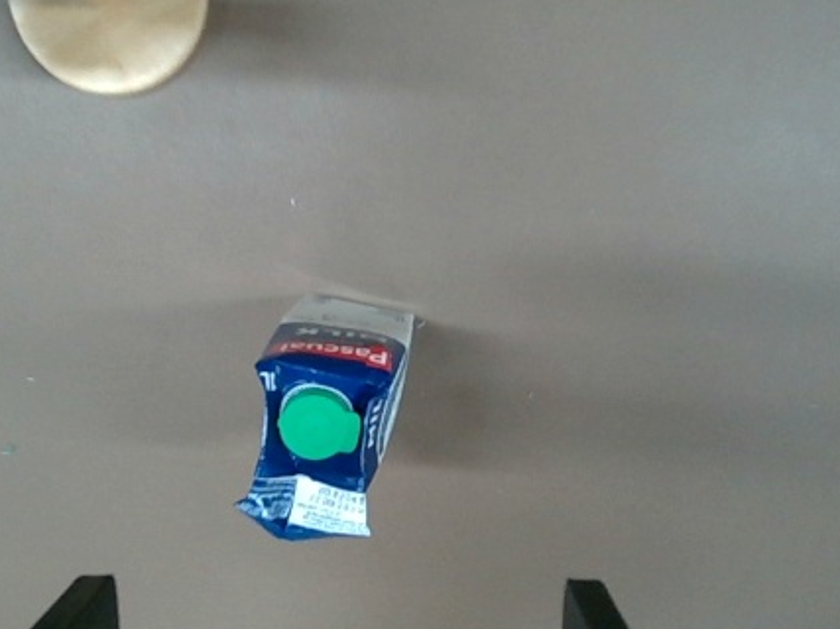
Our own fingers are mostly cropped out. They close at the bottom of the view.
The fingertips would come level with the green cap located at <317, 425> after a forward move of 17 centimeters.
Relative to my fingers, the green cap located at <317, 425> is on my left.
